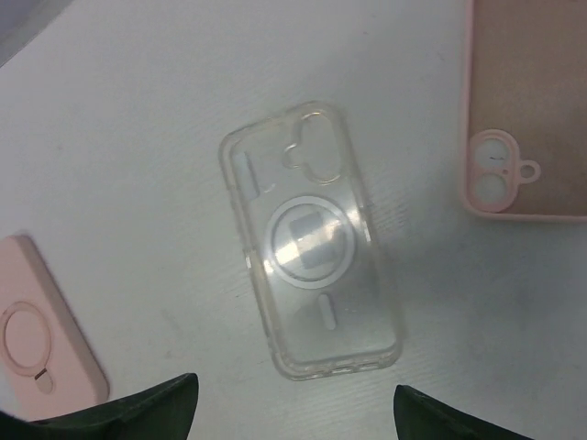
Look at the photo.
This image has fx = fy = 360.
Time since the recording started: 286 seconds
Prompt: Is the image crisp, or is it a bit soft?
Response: The image is a bit soft, with slightly blurred edges and fine detail.

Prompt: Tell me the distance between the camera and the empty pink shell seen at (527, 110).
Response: 14.9 cm

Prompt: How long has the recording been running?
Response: The recording has been running for 286 seconds.

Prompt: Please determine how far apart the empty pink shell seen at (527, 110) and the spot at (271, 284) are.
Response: 14.9 cm

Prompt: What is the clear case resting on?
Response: It is lying on a pale, whitish-grey flat surface.

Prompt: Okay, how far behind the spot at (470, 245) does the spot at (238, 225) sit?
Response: 3.6 cm

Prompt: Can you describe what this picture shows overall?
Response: Three phone cases lie spread out on a pale surface, with a transparent one in the middle and pink ones partly cut off at the left and upper right. Two dark gripper fingers reach in from the bottom edge.

